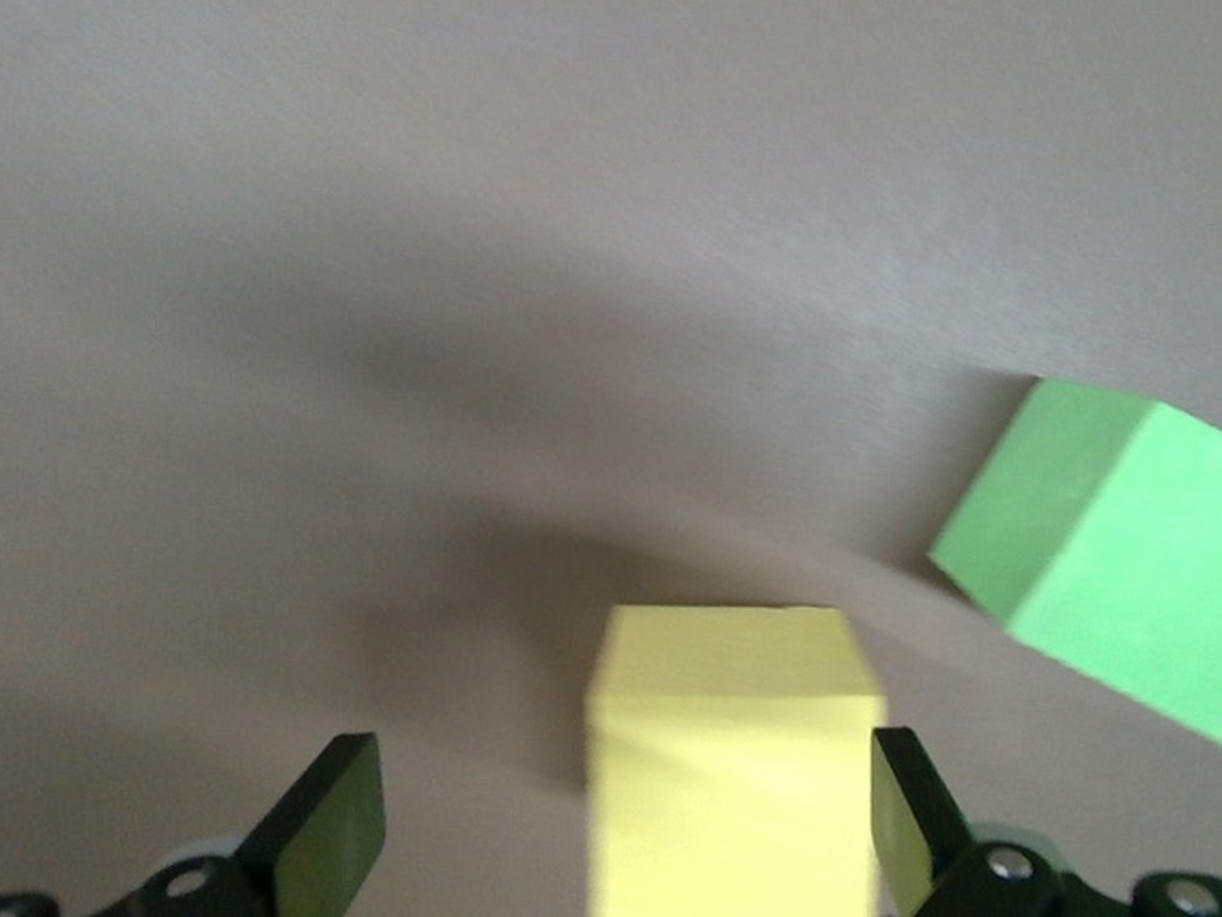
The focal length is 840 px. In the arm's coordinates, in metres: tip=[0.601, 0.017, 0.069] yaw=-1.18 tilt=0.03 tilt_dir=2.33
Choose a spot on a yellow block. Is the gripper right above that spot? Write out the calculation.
Yellow block: at (730, 771)
Going straight down, the gripper lands at: (637, 687)
Error right in the image: about 0.021 m
Error up in the image: about -0.018 m
Image right, in the arm's axes = (cos(yaw), sin(yaw)) = (cos(-1.18), sin(-1.18)) = (0.381, -0.925)
Image up, in the arm's axes = (-sin(yaw), cos(yaw)) = (0.925, 0.381)
Move = error right * image right + error up * image up = 0.021 * (0.381, -0.925) + (-0.018) * (0.925, 0.381) = (-0.009, -0.026) m
New position = tip + move = (0.601, 0.017) + (-0.009, -0.026) = (0.592, -0.009) m
Distance to move = sqrt((-0.009)^2 + (-0.026)^2) = 0.028 m
Lined up (within 0.02 m)? 0.028 >= 0.02, so no
